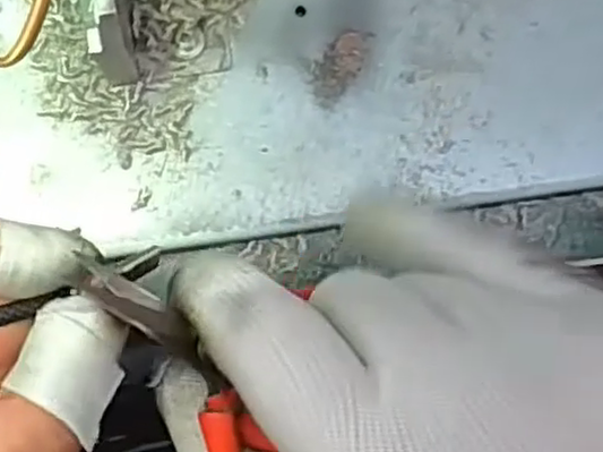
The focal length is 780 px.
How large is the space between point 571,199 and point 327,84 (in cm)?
9.2

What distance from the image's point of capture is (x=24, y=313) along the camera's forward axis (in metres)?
0.16

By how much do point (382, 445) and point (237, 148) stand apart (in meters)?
0.14

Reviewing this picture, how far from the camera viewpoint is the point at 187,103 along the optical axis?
10.05 inches

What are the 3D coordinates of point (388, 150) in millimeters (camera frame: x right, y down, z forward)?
(27, -25, 259)

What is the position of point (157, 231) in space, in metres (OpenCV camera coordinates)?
(-0.048, 0.002, 0.251)

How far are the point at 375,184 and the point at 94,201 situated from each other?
0.09 meters

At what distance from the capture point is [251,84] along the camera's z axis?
259 millimetres

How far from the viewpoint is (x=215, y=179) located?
25.4 cm

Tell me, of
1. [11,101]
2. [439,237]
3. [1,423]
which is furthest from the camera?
[11,101]

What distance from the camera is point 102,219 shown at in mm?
250

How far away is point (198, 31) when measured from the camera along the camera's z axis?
25.4 centimetres

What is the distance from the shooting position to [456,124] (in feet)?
0.86

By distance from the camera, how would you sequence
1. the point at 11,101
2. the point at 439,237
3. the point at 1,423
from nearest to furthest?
the point at 1,423 → the point at 439,237 → the point at 11,101

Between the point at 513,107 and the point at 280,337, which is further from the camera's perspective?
the point at 513,107

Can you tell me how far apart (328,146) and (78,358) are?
0.427 ft

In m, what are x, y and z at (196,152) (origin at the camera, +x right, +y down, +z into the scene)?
(-0.035, -0.024, 0.254)

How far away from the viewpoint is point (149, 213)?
0.827 ft

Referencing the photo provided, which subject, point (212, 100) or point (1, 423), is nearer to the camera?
point (1, 423)

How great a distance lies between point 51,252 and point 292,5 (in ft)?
0.47

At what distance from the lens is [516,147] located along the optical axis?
26.2 cm

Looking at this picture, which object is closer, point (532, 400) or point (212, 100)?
point (532, 400)
